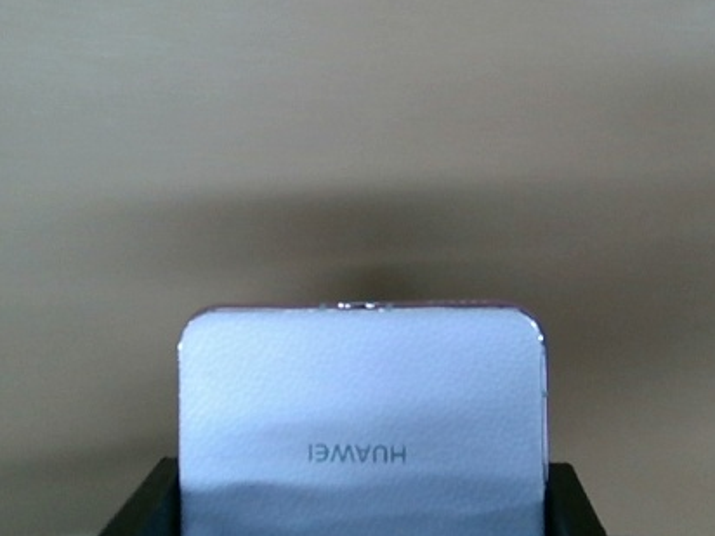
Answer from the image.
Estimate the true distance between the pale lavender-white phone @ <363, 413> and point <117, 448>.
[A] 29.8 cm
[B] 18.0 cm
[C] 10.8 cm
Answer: B
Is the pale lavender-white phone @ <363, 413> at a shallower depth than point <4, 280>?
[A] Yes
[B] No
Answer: A
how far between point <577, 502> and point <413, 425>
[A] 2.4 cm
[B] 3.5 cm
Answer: B
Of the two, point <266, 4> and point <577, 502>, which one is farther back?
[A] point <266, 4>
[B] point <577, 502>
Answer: A
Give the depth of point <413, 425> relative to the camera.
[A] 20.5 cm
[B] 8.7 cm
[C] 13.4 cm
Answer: C
